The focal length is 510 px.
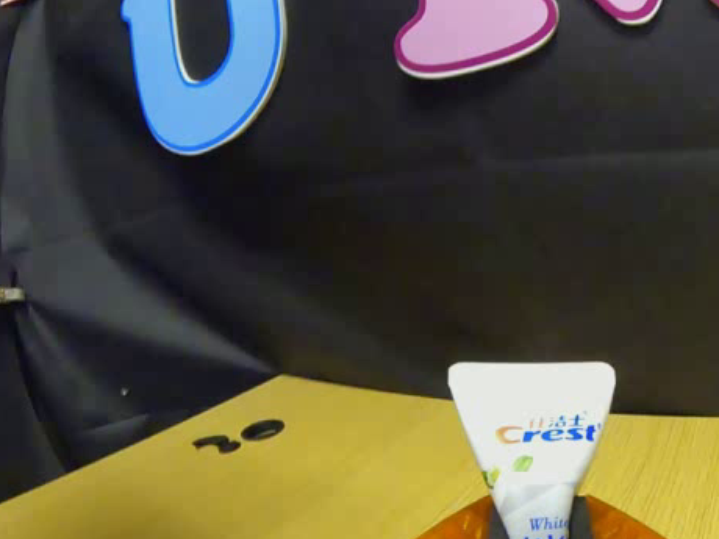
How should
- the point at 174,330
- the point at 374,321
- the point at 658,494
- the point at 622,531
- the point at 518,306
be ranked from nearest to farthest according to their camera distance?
the point at 622,531 → the point at 658,494 → the point at 518,306 → the point at 374,321 → the point at 174,330

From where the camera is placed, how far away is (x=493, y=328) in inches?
15.99

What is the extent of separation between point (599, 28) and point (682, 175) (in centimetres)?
11.5

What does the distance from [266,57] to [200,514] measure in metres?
0.456

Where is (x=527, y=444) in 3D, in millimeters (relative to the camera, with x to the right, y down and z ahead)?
(46, 58, 132)

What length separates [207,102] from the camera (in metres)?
0.481

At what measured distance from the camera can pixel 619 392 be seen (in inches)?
14.21

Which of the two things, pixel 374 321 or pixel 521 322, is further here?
pixel 374 321

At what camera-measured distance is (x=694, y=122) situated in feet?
0.753

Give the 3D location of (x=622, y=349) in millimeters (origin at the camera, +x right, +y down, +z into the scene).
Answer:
(195, 70, 336)

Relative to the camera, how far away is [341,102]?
38.5 cm

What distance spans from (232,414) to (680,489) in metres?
0.543

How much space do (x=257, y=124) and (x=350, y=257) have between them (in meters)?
0.169

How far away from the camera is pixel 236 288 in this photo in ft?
2.002

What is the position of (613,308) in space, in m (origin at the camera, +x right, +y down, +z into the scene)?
(0.179, 0.032, 0.324)

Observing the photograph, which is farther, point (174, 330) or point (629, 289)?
point (174, 330)

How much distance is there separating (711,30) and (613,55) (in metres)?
0.063

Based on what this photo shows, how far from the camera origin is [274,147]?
45.5 cm

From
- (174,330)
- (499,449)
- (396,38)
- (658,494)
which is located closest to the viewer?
(499,449)

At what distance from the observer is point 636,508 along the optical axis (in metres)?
0.252

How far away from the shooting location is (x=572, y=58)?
26.0 centimetres

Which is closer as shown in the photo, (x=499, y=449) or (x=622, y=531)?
(x=622, y=531)

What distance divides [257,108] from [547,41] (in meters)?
0.272
